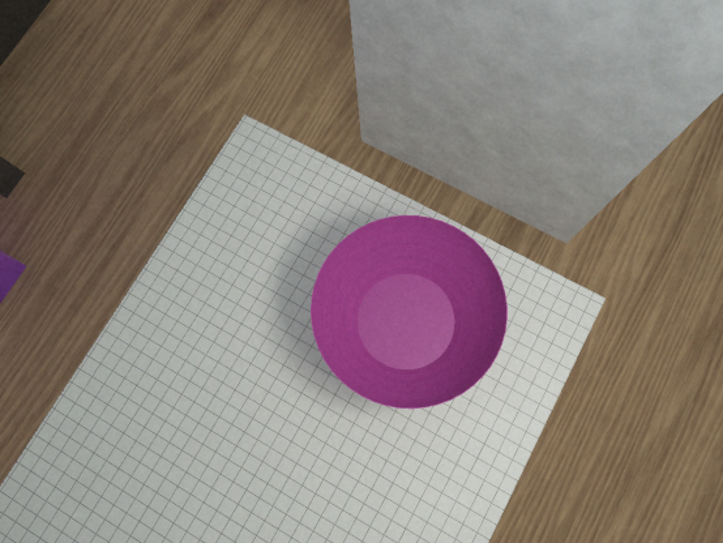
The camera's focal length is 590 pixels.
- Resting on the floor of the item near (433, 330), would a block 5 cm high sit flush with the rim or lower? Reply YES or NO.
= YES
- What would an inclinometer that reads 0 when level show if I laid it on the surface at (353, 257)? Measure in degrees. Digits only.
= 62
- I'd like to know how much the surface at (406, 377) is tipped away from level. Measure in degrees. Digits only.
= 53
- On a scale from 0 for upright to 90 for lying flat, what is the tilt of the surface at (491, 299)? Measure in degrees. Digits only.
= 25
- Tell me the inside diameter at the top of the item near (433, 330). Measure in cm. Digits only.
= 25
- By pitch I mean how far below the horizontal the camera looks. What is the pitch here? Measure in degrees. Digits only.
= 76
